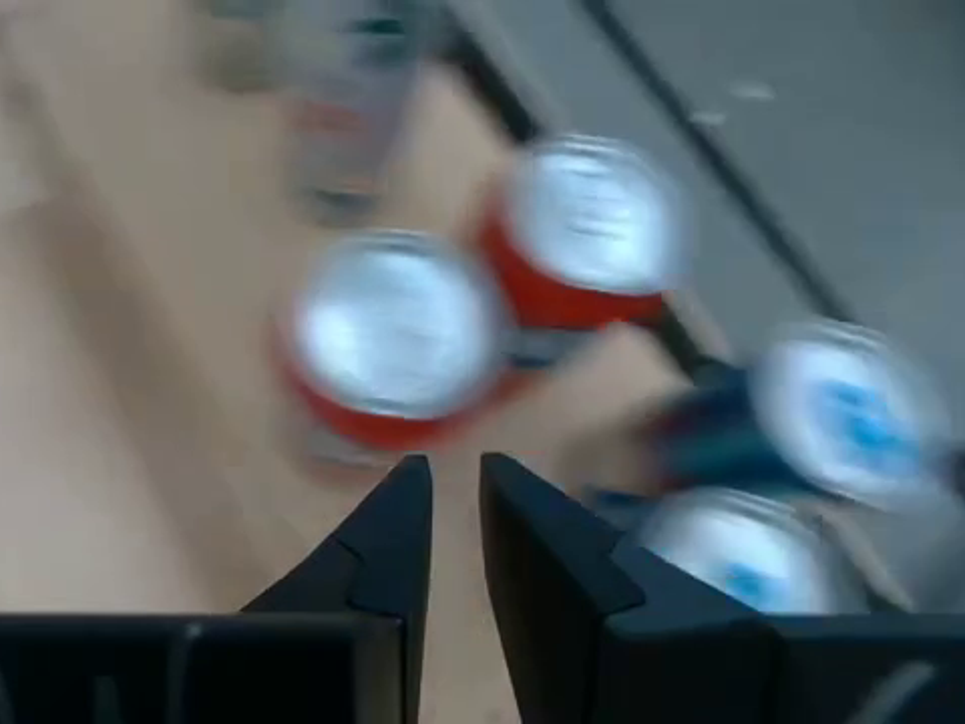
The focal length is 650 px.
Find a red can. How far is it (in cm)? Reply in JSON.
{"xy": [580, 228], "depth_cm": 19.8}
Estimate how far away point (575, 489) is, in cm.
30.2
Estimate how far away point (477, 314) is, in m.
0.18
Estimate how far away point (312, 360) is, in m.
0.17
